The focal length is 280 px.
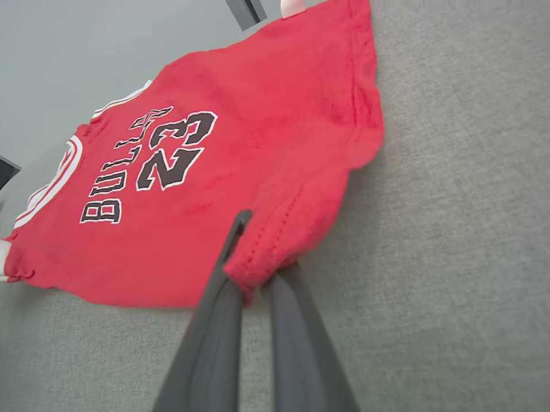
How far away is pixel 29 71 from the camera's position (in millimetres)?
672

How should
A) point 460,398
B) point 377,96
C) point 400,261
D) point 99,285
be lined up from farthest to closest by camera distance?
point 99,285, point 377,96, point 400,261, point 460,398

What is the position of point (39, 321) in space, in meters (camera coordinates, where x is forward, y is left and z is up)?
(0.230, 0.208, -0.103)

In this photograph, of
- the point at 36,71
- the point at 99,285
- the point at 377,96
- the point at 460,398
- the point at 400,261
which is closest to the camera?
the point at 460,398

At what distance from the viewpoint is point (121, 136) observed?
1.057 ft

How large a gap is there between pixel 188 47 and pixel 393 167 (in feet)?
2.178

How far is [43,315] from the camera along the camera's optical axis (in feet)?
0.760

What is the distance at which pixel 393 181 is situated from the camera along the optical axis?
0.153 m

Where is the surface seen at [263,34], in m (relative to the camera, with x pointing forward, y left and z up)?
(0.289, 0.012, 0.180)

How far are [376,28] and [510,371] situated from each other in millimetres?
235

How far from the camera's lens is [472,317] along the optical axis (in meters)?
0.116

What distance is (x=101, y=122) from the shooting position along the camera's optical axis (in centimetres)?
38.8

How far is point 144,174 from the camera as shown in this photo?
247 millimetres

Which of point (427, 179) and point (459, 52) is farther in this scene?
point (459, 52)

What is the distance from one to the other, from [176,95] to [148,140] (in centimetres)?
7.1

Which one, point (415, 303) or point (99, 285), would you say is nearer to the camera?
point (415, 303)

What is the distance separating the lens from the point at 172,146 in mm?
246

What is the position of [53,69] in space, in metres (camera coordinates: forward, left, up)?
(0.674, 0.574, 0.356)

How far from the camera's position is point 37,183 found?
1.316ft

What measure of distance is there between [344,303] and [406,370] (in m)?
0.036

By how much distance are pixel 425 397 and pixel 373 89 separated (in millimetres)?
163

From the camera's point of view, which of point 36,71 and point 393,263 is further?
point 36,71

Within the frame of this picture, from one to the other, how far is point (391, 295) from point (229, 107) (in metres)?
0.189
